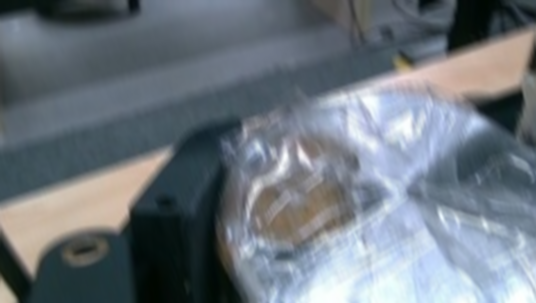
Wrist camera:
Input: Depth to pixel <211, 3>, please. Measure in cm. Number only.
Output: 215.1
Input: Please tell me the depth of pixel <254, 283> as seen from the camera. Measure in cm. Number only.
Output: 6.8
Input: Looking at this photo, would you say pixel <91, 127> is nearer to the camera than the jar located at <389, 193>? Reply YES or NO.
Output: NO
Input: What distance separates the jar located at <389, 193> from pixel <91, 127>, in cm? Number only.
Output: 154.7
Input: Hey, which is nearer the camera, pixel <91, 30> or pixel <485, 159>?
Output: pixel <485, 159>
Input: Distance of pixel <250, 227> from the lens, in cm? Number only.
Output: 7.4
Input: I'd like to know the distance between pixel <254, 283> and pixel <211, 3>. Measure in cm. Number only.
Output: 220.0
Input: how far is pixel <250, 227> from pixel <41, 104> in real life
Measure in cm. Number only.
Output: 171.0
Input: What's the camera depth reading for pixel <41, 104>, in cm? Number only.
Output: 162.6
